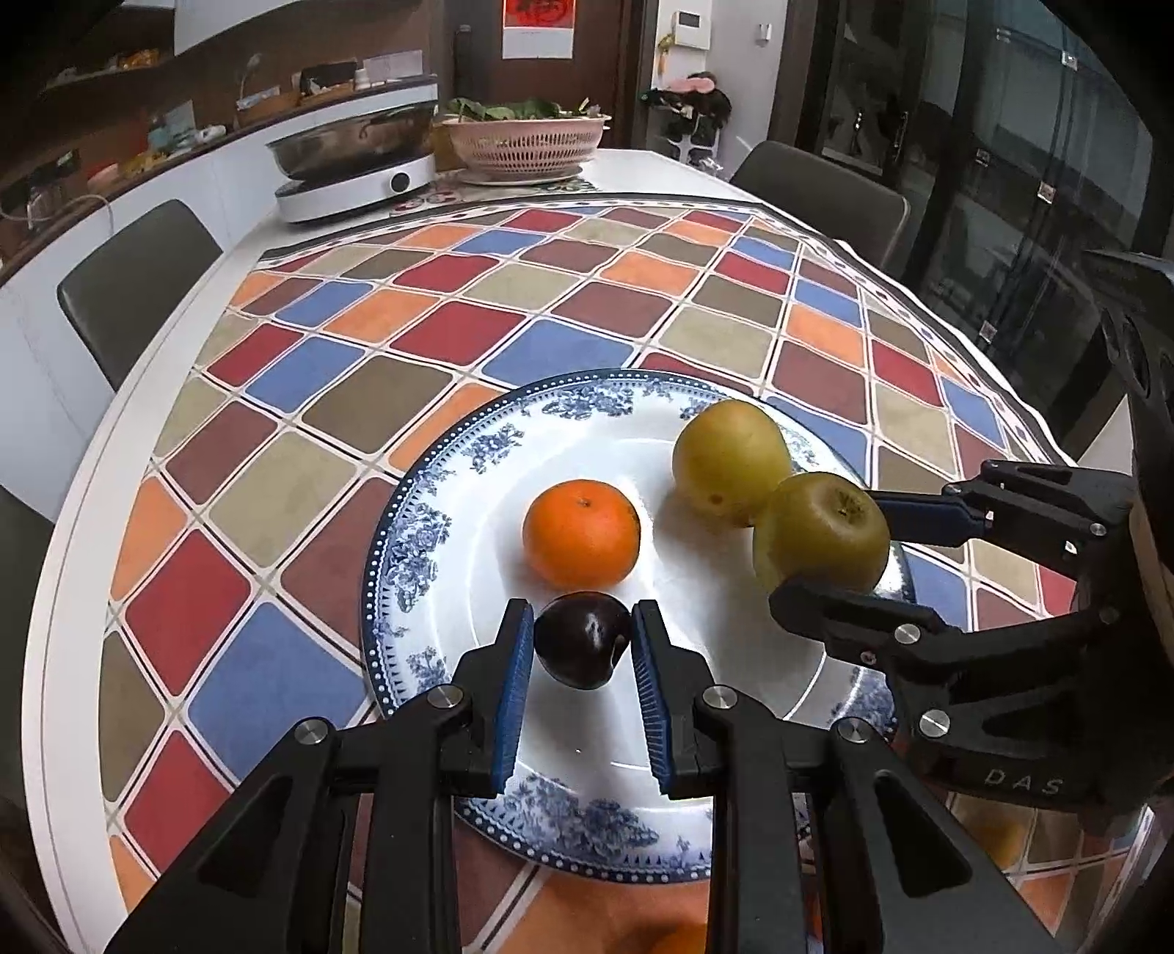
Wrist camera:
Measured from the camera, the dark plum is 111 mm away.
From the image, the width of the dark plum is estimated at 24 mm.
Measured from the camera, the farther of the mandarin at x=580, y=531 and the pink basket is the pink basket.
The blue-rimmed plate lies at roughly 109 mm from the camera.
